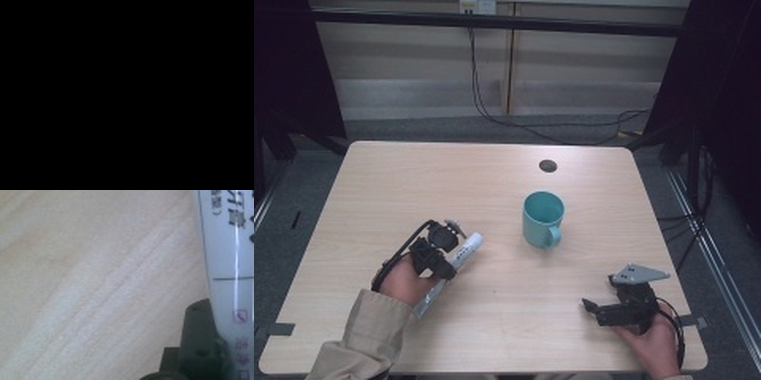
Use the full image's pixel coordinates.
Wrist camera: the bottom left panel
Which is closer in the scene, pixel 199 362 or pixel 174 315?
pixel 199 362

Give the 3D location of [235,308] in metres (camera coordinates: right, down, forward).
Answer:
(0.025, 0.005, 0.078)

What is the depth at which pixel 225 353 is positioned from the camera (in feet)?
0.26

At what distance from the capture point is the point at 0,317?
0.14 m

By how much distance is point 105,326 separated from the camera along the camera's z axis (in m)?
0.14

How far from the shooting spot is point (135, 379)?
13.2 cm

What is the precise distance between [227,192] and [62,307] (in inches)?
3.25

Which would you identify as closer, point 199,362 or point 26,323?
point 199,362

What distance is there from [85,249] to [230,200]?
7.3 centimetres

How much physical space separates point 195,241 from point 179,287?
18 mm

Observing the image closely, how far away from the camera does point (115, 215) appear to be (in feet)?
0.45

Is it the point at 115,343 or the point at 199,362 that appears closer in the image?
the point at 199,362

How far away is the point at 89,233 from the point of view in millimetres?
138

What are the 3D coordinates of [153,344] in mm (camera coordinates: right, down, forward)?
(10, 22, 132)

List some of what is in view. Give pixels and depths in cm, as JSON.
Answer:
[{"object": "white plastic toothpaste tube", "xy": [238, 266], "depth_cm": 7.6}]

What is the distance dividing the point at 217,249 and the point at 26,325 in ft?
0.29

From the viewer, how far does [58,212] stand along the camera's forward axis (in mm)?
141

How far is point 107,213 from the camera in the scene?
138 millimetres
